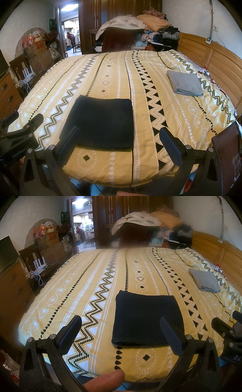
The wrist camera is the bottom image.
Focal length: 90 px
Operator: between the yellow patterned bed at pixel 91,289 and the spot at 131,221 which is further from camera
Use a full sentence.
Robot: Of the yellow patterned bed at pixel 91,289 and the spot at 131,221, the more remote from the camera is the spot at 131,221.
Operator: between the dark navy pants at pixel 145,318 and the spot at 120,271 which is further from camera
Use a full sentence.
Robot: Of the dark navy pants at pixel 145,318 and the spot at 120,271, the more remote from the camera is the spot at 120,271.
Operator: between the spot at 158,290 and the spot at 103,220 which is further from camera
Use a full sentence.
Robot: Of the spot at 158,290 and the spot at 103,220, the more remote from the camera is the spot at 103,220.
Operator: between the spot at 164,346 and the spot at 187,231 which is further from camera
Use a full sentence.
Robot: Of the spot at 164,346 and the spot at 187,231, the more remote from the camera is the spot at 187,231.
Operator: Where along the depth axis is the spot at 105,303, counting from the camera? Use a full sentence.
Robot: The image puts the spot at 105,303 at a depth of 433 mm.
